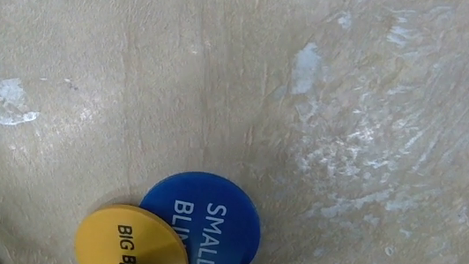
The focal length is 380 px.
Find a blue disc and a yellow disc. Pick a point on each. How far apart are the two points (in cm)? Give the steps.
Blue disc: pixel (208, 211), depth ≈ 14.4 cm
Yellow disc: pixel (122, 237), depth ≈ 15.0 cm
Difference across the image ≈ 3.5 cm
Depth difference = 15.0 − 14.4 = 0.6 cm
Total distance = √(difference across the image² + depth difference²) = √(3.5² + 0.6²) = 3.6 cm
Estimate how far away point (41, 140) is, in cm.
14.6
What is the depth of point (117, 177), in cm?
14.8
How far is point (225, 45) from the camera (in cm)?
12.6
